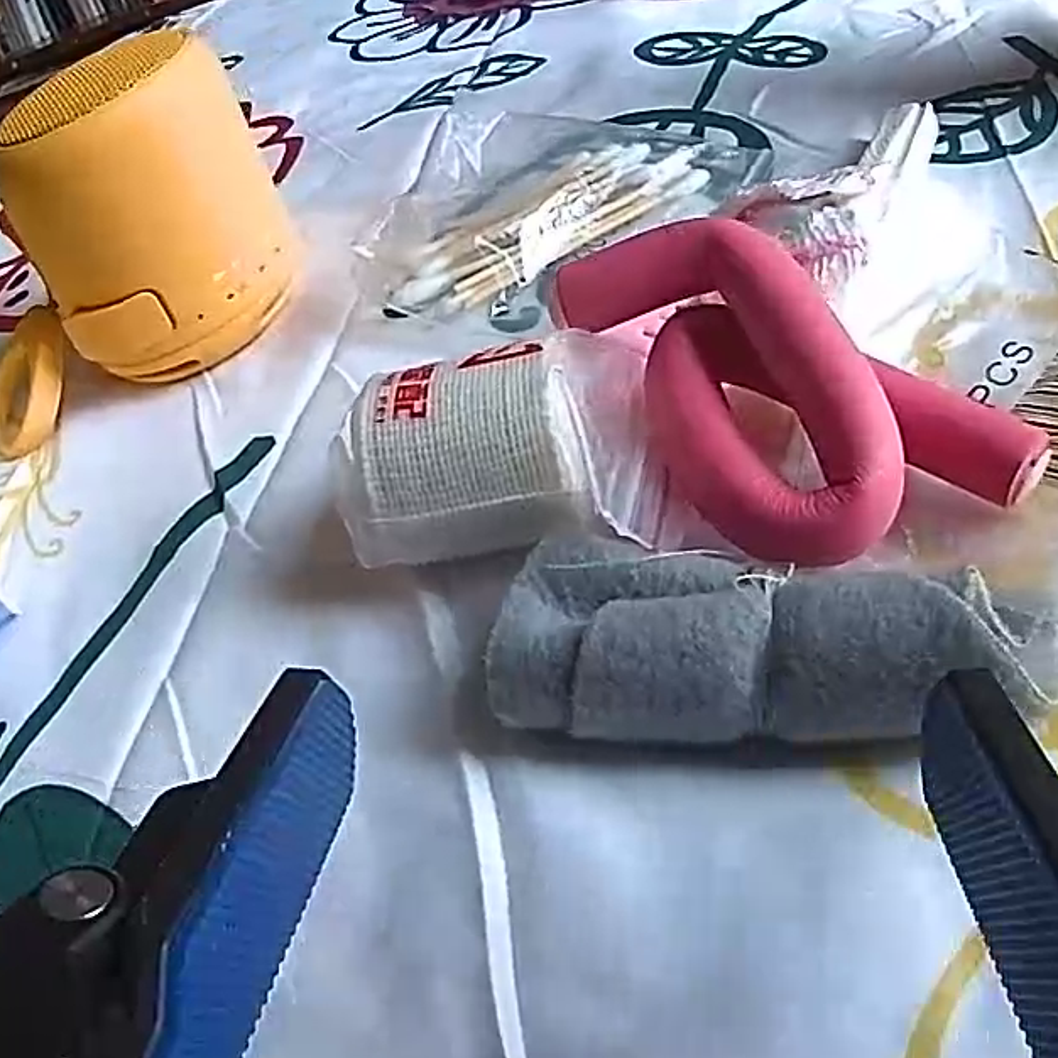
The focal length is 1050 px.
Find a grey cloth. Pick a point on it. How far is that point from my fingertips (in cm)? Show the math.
Where the fingertips would meet: at (653, 697), depth ~ 12.9 cm
Grey cloth: at (614, 641), depth ~ 14.9 cm
Ahead = object depth - fingertip depth = 14.9 - 12.9 = 2.0 cm
Right of the fingertips ~ -0.6 cm
Down from the fingertips ~ -0.3 cm
Total distance = sqrt(ahead**2 + right**2 + down**2) = sqrt(2.0**2 + (-0.6)**2 + (-0.3)**2) = 2.1 cm
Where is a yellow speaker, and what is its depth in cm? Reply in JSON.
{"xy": [125, 176], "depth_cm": 22.8}
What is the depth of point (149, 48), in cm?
24.4
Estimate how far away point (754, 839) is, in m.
0.145
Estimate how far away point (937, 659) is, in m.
0.137
